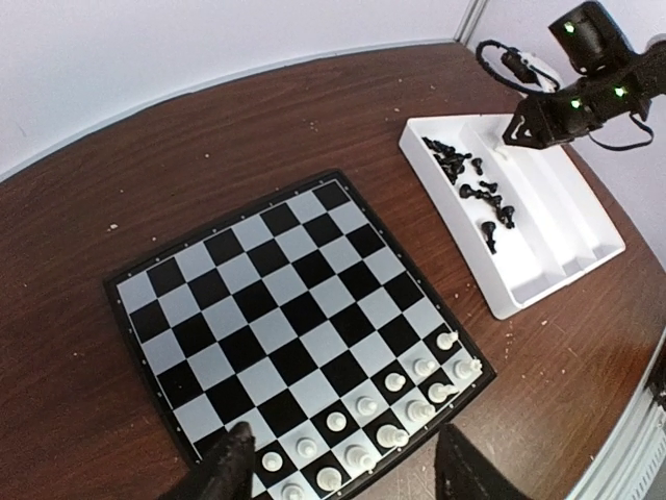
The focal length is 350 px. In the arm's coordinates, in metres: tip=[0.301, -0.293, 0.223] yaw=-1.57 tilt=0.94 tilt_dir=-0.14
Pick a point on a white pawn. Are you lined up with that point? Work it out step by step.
White pawn: at (329, 478)
Where the gripper would land if lowered vertically: (302, 437)
Offset right in the image ≈ 0.022 m
Offset up in the image ≈ -0.035 m
Image right, in the arm's axes = (cos(yaw), sin(yaw)) = (cos(-1.57), sin(-1.57)) = (0.001, -1.000)
Image up, in the arm's axes = (-sin(yaw), cos(yaw)) = (1.000, 0.001)
Move = offset right × image right + offset up × image up = 0.022 × (0.001, -1.000) + (-0.035) × (1.000, 0.001) = (-0.035, -0.022) m
Target = tip + move = (0.301, -0.293) + (-0.035, -0.022) = (0.266, -0.315) m
Length of the move = √((-0.035)² + (-0.022)²) = 0.041 m
Lined up (within 0.02 m)? 0.041 ≥ 0.02, so no
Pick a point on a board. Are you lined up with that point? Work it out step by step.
Board: at (272, 318)
Where the gripper would land if lowered vertically: (302, 437)
Offset right in the image ≈ -0.031 m
Offset up in the image ≈ 0.101 m
Image right, in the arm's axes = (cos(yaw), sin(yaw)) = (cos(-1.57), sin(-1.57)) = (0.001, -1.000)
Image up, in the arm's axes = (-sin(yaw), cos(yaw)) = (1.000, 0.001)
Move = offset right × image right + offset up × image up = -0.031 × (0.001, -1.000) + 0.101 × (1.000, 0.001) = (0.101, 0.031) m
Target = tip + move = (0.301, -0.293) + (0.101, 0.031) = (0.402, -0.262) m
Length of the move = √(0.101² + 0.031²) = 0.106 m
Lined up (within 0.02 m)? 0.106 ≥ 0.02, so no
